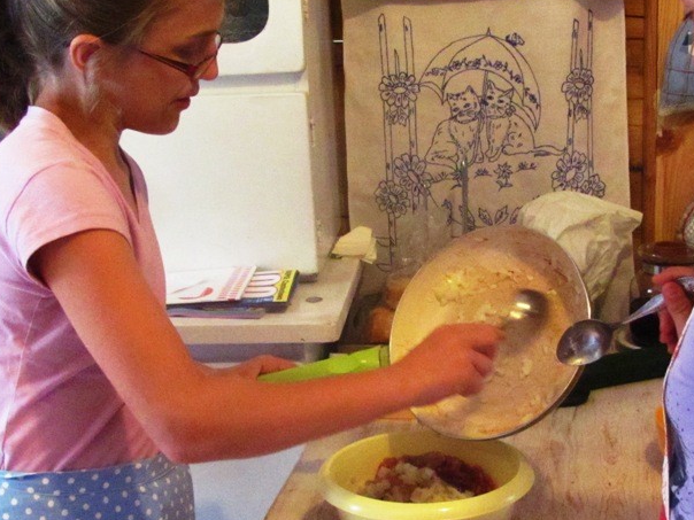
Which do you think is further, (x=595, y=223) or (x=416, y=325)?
(x=595, y=223)

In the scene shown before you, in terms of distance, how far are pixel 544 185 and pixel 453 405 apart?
783mm

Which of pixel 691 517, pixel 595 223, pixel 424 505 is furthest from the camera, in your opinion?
pixel 595 223

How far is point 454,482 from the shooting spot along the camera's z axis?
3.47 feet

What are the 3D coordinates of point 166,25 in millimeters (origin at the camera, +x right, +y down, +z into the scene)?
(-157, -204, 971)

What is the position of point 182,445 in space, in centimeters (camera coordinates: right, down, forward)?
(-13, 14, 85)

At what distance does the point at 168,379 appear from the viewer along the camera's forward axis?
0.84 meters

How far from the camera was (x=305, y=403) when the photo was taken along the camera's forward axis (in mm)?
887

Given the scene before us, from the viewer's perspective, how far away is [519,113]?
1.76 m

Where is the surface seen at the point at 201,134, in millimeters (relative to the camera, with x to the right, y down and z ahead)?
(-199, -172, 1523)

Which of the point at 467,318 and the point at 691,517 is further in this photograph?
the point at 467,318

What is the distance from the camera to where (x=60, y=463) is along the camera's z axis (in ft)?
3.38

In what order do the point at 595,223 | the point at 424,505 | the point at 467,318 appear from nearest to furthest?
1. the point at 424,505
2. the point at 467,318
3. the point at 595,223

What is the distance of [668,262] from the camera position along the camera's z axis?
61.7 inches

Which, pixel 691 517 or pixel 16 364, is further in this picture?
pixel 16 364

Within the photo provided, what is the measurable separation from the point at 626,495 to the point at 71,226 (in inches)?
24.2

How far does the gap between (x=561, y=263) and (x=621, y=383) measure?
36 centimetres

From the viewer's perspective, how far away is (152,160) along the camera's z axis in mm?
1539

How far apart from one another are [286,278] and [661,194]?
66 centimetres

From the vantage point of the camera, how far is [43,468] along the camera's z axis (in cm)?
103

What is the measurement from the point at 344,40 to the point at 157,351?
1.03 meters

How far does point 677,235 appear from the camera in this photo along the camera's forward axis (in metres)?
1.75

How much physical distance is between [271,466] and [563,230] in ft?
1.79
